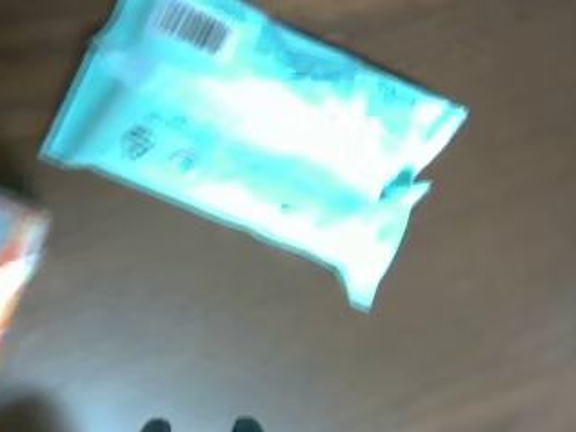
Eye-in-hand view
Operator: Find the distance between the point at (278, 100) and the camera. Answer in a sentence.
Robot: Seen from the camera, the point at (278, 100) lies at a depth of 8.1 in.
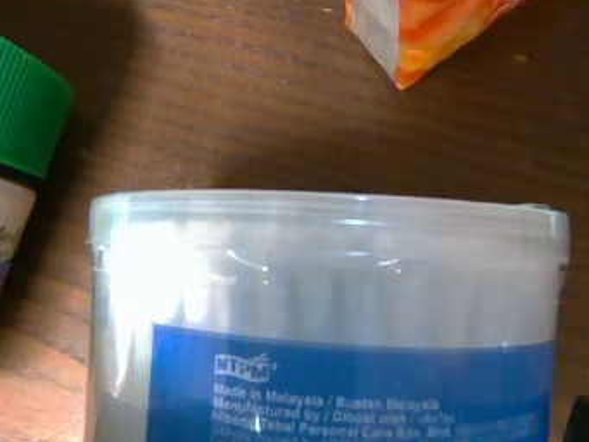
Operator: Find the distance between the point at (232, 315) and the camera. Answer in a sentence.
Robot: Seen from the camera, the point at (232, 315) lies at a depth of 2.6 in.
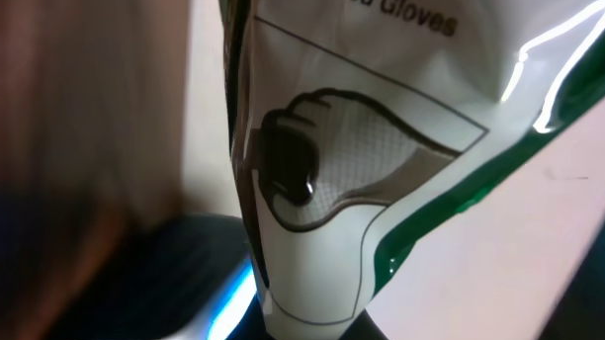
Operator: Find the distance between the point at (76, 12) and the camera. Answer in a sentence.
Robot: Seen from the camera, the point at (76, 12) lies at a depth of 4.6 in.
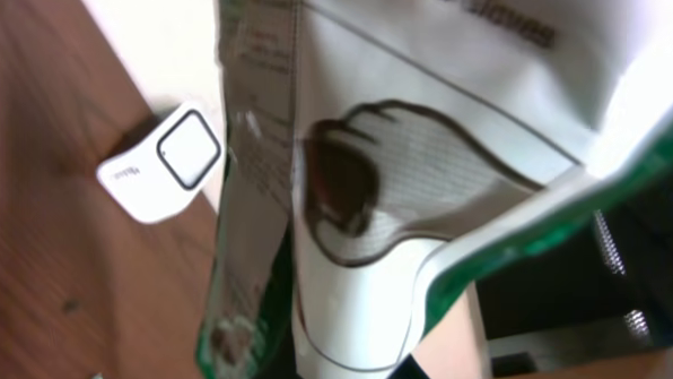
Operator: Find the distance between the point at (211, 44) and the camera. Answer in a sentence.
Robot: Seen from the camera, the point at (211, 44) lies at a depth of 17.8 in.
